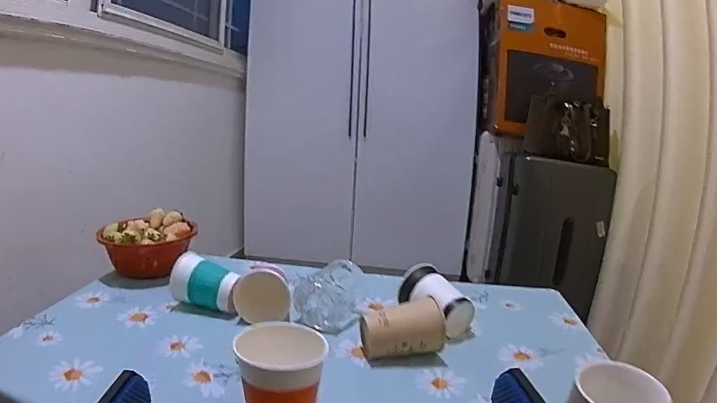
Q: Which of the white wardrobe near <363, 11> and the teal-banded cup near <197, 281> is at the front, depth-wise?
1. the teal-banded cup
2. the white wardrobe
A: 1
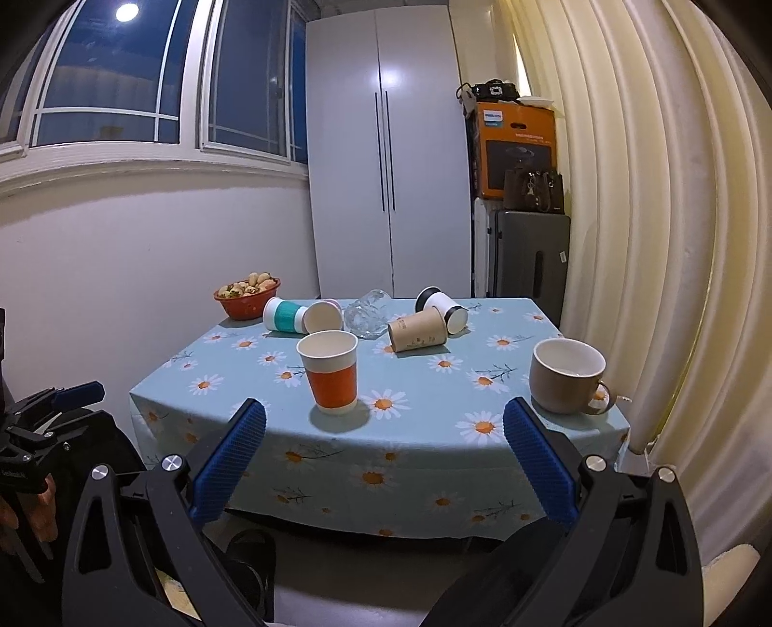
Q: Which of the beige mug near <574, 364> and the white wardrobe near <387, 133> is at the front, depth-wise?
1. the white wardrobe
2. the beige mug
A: 2
